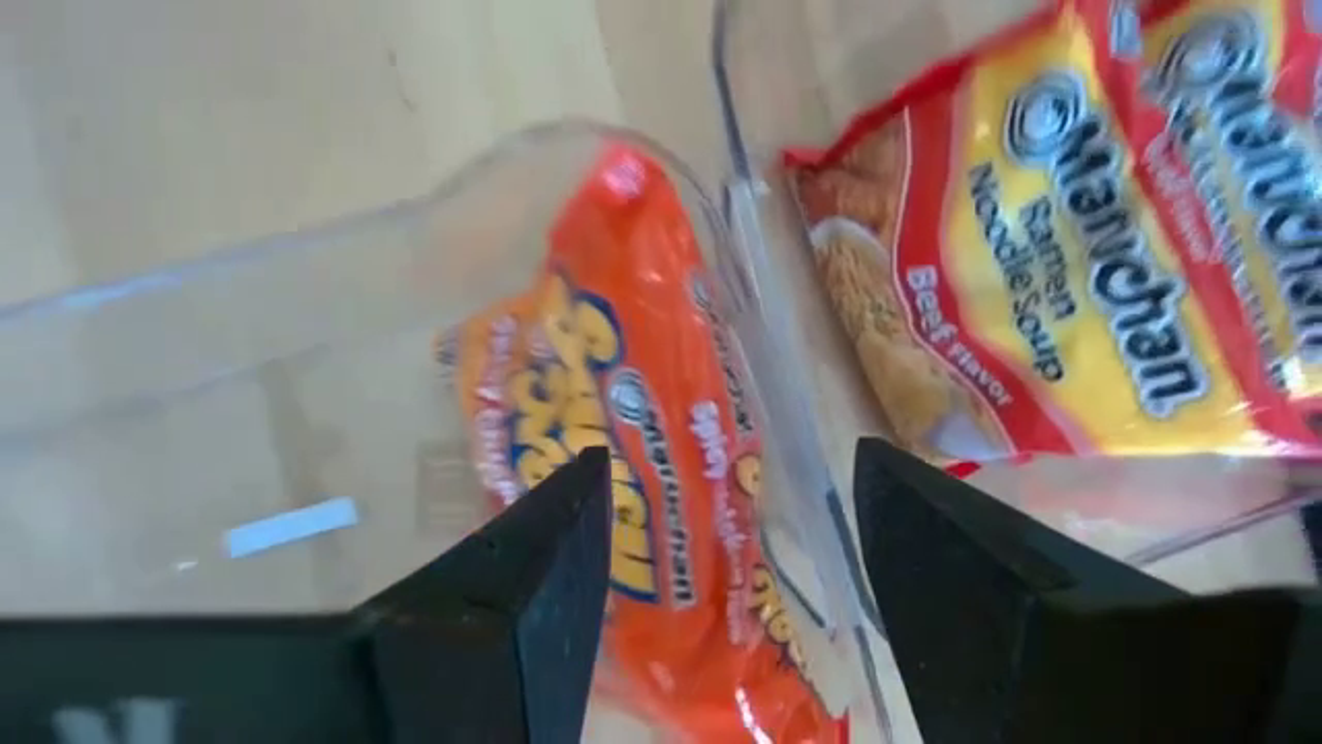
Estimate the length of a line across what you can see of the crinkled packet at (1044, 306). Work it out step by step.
Real size ≈ 11.7 cm
Endpoints: (944, 65), (1106, 454)
Size in pixels = √((1106 − 944)² + (454 − 65)²) = 421 px
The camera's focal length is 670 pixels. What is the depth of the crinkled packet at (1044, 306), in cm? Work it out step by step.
Depth = focal length × real size / size in pixels = 670 × 11.7 / 421 = 18.6 cm
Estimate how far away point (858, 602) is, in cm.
24.4
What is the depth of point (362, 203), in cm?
22.2
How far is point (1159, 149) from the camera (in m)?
0.16
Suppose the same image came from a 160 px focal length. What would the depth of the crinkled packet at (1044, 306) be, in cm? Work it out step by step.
Depth = focal length × real size / size in pixels = 160 × 11.7 / 421 = 4.4 cm
